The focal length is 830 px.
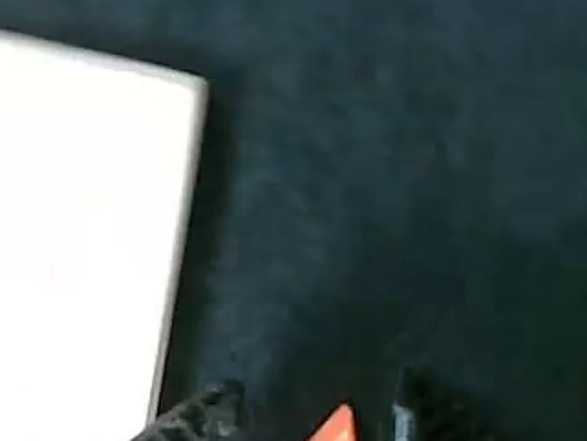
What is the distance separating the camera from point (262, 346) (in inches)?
4.93

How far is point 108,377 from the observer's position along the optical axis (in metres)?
0.126

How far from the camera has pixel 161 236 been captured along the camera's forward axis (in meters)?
0.119

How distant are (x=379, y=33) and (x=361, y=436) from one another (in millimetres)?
61

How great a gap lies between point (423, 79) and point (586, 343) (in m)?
0.047

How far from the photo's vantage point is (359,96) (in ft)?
0.375

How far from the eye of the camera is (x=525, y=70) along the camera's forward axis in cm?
11.3

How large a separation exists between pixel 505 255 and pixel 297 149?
0.034 meters

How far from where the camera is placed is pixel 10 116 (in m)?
0.115

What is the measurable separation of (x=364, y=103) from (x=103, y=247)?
1.67 inches

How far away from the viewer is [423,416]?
0.380 ft

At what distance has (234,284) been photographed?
0.123 meters

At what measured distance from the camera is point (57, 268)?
0.122 m

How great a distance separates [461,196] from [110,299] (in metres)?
0.053

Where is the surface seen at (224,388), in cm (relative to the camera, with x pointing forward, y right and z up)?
(12.3, -1.0, -2.5)

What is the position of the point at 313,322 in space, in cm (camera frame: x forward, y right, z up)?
(12.4, 0.3, -1.5)

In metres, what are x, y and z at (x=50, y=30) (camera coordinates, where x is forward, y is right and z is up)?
(0.113, -0.032, 0.025)

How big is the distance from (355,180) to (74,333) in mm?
48
